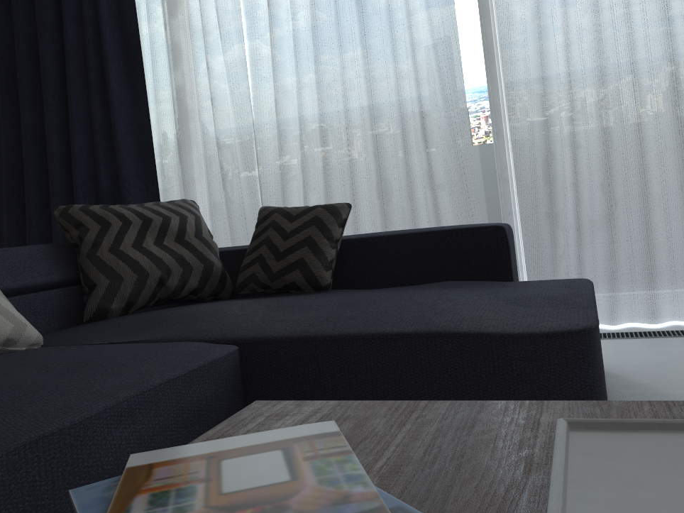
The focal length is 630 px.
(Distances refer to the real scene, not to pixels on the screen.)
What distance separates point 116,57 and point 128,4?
295 millimetres

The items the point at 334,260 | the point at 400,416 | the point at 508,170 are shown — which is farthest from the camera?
the point at 508,170

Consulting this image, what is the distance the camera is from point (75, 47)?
3.50 metres

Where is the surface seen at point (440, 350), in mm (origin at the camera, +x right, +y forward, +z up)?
(227, 1454, -214)

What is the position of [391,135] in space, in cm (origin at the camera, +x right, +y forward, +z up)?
(24, 301, 59)

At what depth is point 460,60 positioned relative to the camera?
9.24ft

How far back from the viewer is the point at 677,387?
1.81 metres

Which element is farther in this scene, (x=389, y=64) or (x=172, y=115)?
(x=172, y=115)

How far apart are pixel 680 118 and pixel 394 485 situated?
7.93ft

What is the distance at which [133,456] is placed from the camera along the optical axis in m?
0.67

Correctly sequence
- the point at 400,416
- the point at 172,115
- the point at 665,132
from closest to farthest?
the point at 400,416 < the point at 665,132 < the point at 172,115

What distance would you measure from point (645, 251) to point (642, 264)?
0.18ft

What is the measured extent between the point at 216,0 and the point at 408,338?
2.46 metres

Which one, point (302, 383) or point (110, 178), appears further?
point (110, 178)

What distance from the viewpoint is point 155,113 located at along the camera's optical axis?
347cm

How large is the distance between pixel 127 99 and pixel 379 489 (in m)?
3.32

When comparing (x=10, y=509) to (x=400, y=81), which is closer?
(x=10, y=509)

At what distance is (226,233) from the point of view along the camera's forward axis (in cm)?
338

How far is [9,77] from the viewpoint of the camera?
12.2 ft

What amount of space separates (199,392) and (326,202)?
1.79 metres

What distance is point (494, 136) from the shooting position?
2882 millimetres

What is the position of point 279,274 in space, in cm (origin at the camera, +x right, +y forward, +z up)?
(-23, 229, -6)

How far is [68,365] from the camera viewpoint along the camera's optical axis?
1435 millimetres
